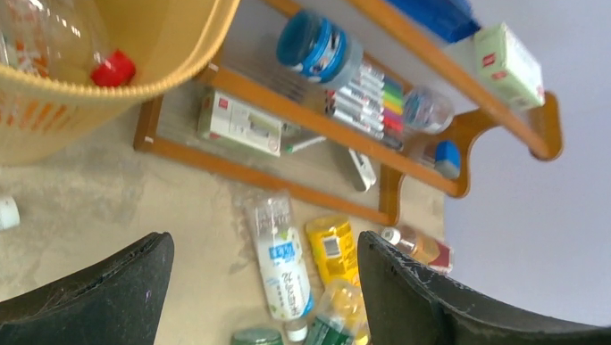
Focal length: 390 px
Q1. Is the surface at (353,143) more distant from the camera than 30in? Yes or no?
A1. no

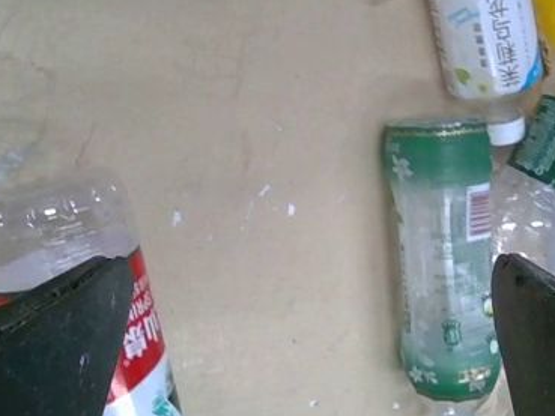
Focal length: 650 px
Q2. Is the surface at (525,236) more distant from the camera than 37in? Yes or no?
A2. no

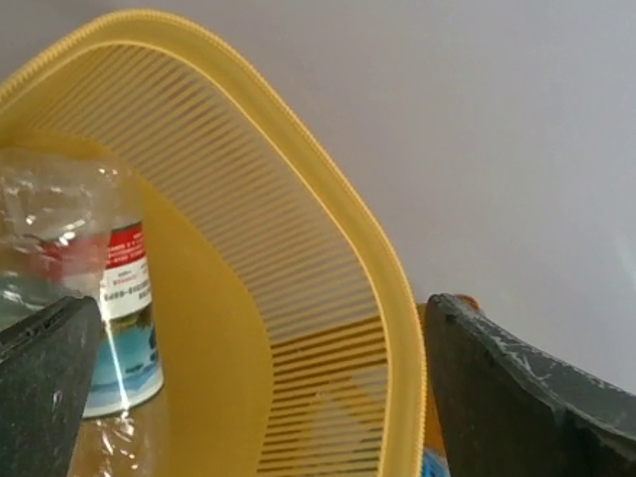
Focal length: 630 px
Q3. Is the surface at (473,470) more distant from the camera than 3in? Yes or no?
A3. yes

